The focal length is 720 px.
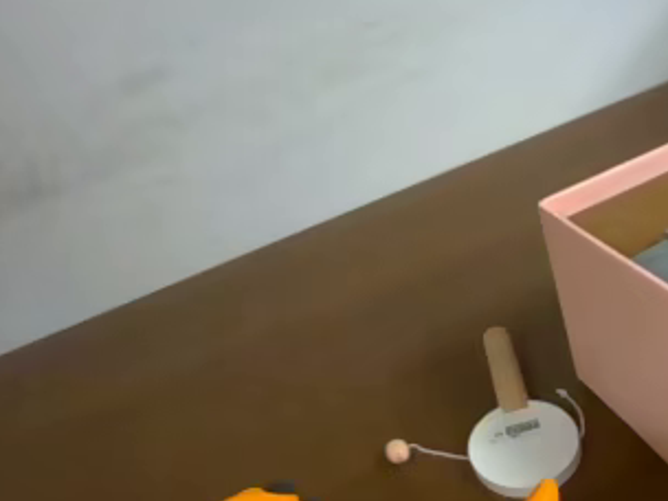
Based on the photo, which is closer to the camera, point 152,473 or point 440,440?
point 440,440

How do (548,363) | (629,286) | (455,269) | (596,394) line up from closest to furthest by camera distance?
(629,286), (596,394), (548,363), (455,269)

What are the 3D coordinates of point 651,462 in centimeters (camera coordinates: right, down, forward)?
(13.6, 9.1, 29.8)

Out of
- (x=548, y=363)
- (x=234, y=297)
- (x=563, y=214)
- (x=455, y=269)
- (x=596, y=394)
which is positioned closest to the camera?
(x=563, y=214)

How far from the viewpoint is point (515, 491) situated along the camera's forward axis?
302 millimetres

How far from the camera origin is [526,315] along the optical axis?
0.418m

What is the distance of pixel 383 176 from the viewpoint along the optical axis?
632 mm

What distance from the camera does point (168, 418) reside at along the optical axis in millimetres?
457

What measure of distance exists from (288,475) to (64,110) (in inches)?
13.94

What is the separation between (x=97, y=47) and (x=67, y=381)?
257 millimetres

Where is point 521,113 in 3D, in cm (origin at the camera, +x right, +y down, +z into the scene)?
(16.6, -12.1, 63.1)

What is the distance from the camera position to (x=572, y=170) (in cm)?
55.6

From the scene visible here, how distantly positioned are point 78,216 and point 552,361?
40.9 cm

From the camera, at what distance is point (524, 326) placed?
40.9 cm

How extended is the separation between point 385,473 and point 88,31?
40.0 centimetres

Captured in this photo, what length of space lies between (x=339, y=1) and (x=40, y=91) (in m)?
0.242

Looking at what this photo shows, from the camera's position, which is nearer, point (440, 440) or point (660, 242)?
point (660, 242)

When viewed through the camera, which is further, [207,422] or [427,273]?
[427,273]

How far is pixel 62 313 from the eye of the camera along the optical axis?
631mm

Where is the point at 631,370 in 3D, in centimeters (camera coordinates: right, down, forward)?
(12.4, 5.0, 29.2)

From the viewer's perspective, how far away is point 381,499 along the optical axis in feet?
1.090

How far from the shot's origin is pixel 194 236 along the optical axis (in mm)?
624

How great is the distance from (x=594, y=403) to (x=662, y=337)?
0.310 feet
